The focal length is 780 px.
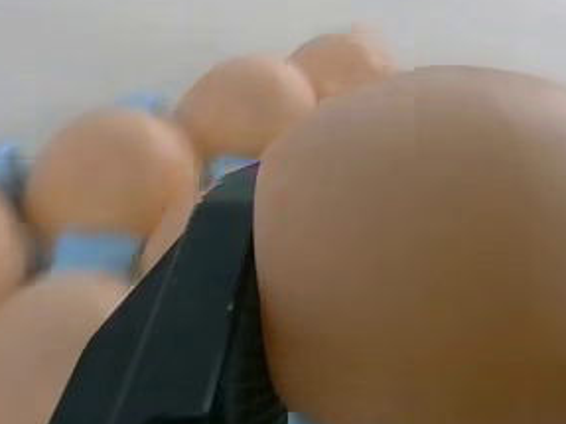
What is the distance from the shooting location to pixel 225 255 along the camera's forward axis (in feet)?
0.24

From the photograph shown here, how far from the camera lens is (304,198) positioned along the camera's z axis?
0.244 ft

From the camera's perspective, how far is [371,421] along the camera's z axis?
0.07m

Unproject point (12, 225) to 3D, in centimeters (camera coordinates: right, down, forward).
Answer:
(-6.8, 0.3, 21.5)

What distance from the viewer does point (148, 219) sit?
0.22 metres

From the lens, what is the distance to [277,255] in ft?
0.24

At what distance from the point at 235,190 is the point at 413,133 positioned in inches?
0.82

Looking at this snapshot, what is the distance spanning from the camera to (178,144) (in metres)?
0.23

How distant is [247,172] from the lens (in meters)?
0.09

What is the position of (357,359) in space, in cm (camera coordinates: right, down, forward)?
(0.7, 1.3, 7.1)

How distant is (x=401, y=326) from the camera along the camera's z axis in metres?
0.07

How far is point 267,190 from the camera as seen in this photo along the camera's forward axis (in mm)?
78

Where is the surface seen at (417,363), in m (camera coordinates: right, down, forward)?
(0.012, 0.013, 0.069)
